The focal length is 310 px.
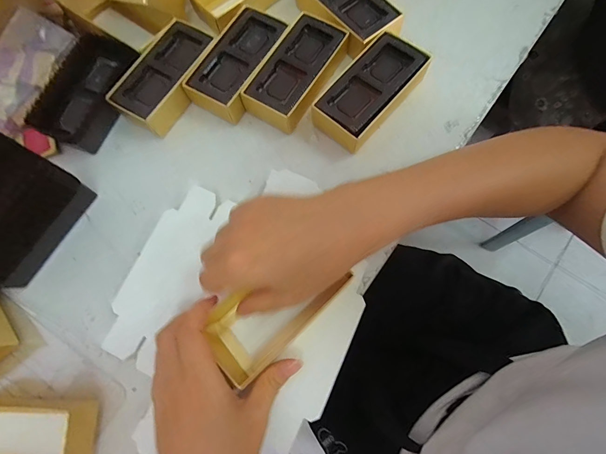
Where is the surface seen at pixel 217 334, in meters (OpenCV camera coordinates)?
(-0.070, 0.087, 0.254)

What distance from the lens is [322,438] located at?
438mm

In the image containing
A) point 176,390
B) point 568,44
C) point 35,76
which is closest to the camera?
point 176,390

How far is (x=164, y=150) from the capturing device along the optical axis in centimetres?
31.9

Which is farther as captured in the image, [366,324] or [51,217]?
[366,324]

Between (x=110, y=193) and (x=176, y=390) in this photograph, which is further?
(x=110, y=193)

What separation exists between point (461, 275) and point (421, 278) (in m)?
0.058

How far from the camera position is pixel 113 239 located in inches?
11.89

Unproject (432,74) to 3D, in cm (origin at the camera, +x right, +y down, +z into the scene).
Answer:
(13.6, -16.1, 33.1)

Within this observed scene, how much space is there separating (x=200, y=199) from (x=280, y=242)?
135 mm

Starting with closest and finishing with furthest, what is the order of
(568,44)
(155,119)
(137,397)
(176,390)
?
(176,390)
(137,397)
(155,119)
(568,44)

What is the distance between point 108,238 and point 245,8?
275mm

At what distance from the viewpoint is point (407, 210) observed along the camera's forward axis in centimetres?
20.5

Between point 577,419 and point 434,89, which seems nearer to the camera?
point 577,419

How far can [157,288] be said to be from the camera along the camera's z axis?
10.66 inches

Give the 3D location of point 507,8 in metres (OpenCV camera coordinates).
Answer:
(0.225, -0.240, 0.345)

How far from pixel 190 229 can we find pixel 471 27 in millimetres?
364

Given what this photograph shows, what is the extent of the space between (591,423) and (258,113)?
0.358 meters

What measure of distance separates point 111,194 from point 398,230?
28.0cm

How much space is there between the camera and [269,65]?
0.305m

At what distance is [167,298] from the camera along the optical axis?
10.62 inches

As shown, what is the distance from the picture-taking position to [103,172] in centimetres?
32.2

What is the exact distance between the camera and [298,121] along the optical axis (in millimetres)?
321
